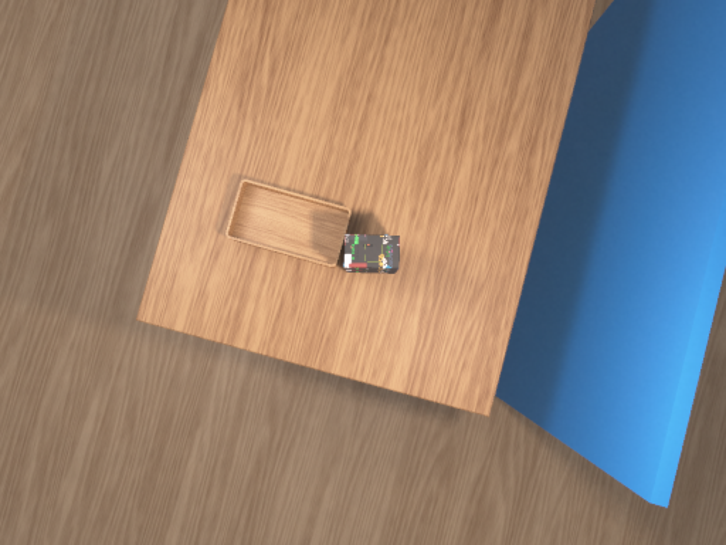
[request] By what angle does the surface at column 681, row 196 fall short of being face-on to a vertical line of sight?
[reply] about 90 deg
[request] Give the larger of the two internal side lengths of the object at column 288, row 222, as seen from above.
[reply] about 17 centimeters
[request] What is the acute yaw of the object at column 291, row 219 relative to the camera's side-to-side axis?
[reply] about 16 deg
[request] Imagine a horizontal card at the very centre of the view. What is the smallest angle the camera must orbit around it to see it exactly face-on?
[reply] about 3 deg
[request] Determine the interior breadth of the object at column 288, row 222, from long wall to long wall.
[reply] about 9 centimeters
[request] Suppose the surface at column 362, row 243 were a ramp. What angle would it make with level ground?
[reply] about 0 deg
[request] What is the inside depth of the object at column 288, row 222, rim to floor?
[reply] about 3 centimeters
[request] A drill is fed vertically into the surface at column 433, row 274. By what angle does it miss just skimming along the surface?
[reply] about 90 deg
